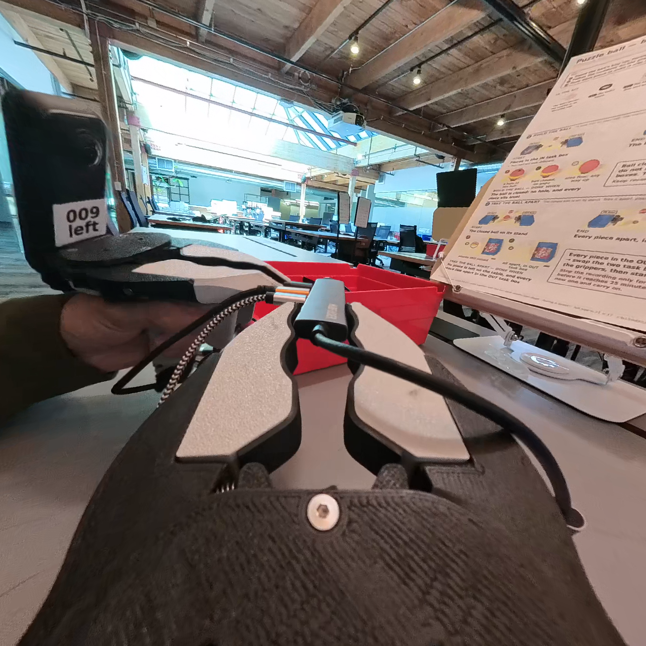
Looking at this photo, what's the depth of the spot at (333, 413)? 0.265 metres.
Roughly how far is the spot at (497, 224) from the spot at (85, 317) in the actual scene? 0.497 metres.
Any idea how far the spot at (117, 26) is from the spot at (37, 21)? 1.289 metres.
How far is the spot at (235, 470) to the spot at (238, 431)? 0.009 metres.
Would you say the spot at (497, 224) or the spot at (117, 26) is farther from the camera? The spot at (117, 26).
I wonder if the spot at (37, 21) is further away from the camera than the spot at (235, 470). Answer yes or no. Yes.
